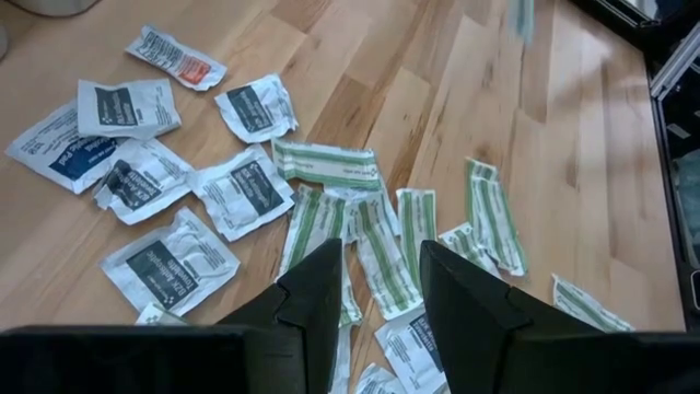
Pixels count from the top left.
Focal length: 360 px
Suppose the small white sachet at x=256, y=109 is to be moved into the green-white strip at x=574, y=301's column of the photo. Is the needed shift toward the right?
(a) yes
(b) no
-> a
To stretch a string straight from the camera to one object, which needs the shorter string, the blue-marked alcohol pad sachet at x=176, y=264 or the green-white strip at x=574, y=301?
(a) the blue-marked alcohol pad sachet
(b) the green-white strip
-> a
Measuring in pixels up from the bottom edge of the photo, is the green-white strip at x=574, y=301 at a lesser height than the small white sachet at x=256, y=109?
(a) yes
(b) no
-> a
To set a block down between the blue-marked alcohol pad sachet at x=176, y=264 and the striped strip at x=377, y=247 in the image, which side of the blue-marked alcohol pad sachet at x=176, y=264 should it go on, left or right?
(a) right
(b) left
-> a
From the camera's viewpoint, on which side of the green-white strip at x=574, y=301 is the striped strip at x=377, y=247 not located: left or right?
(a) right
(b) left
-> a
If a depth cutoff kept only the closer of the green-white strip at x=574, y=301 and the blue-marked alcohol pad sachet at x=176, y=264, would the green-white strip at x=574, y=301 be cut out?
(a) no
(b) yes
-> b
